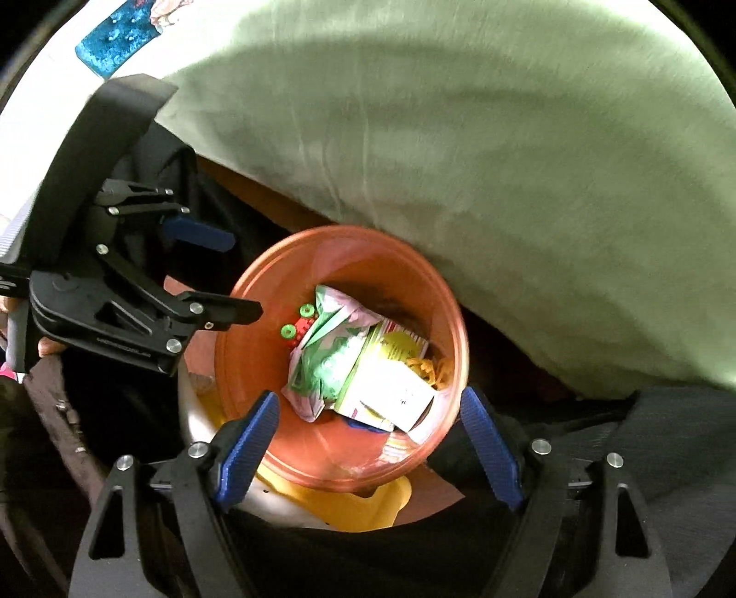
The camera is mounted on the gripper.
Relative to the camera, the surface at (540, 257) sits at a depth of 14.1 cm.
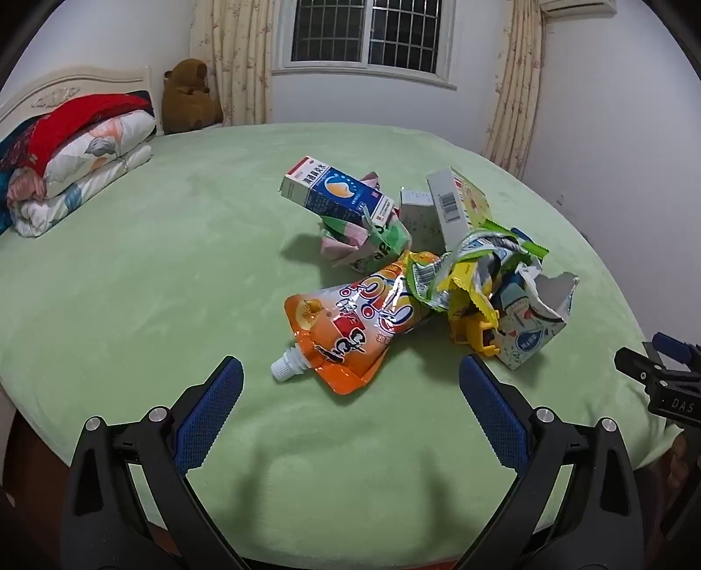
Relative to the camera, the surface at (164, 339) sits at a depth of 19.3 cm.
